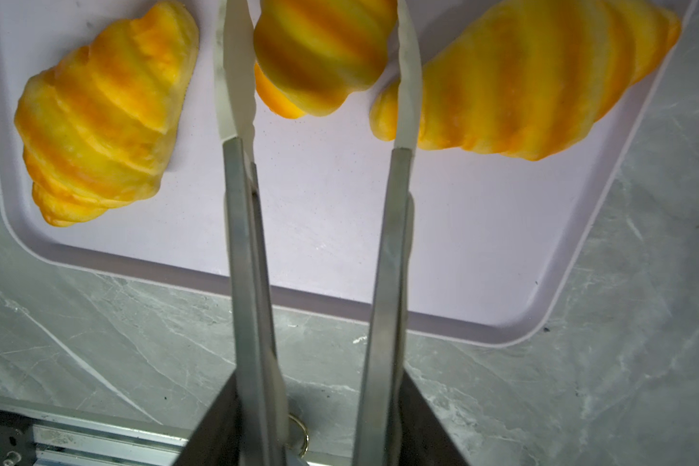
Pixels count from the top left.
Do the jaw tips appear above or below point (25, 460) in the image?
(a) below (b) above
(b)
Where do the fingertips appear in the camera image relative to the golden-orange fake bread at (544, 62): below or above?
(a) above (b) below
(b)
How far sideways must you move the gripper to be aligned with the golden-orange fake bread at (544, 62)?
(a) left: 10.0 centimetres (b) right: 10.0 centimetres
(b)
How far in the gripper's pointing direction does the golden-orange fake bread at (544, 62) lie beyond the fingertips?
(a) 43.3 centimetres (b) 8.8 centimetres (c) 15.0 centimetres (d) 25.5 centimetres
(b)
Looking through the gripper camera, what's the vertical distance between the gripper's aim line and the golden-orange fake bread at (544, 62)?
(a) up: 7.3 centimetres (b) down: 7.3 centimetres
(a)
